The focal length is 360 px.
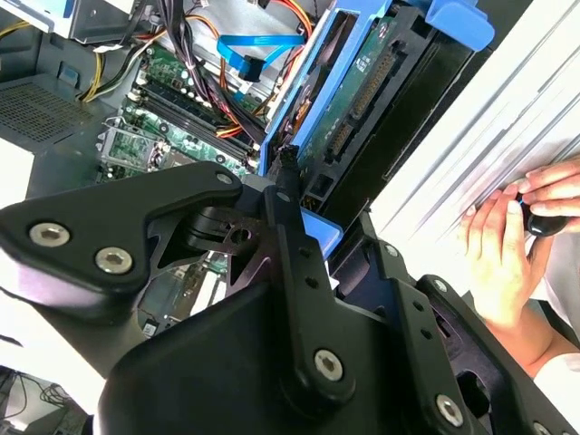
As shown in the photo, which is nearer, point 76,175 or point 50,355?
point 50,355

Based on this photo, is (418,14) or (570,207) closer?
(418,14)

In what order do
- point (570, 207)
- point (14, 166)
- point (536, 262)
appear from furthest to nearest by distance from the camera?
point (536, 262), point (570, 207), point (14, 166)

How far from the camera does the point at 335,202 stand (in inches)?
5.36

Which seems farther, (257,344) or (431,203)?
(431,203)

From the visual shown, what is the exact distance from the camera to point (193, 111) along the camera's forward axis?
0.404 meters

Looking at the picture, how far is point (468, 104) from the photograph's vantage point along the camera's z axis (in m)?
0.408

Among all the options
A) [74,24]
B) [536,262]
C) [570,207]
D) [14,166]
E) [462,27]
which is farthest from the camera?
[536,262]

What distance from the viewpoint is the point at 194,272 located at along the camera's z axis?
497mm

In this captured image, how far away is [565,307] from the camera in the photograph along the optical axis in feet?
1.920

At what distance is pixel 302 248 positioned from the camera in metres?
0.091

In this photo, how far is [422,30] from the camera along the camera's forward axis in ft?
0.363

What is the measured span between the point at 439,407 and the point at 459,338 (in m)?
0.042

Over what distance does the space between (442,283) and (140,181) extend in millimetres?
98

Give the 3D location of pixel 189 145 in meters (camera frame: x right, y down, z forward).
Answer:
(-0.119, -0.085, 0.433)

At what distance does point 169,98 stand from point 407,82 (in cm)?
34.0

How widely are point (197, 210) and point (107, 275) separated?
40 millimetres

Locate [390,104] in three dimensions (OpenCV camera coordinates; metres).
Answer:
(0.034, -0.037, 0.120)

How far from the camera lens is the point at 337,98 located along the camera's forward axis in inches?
5.18

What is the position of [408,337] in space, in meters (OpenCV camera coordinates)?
(0.027, 0.027, 0.080)

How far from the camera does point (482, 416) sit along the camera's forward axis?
0.297 feet

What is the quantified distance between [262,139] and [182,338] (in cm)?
30.2

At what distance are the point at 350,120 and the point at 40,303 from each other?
0.102 meters
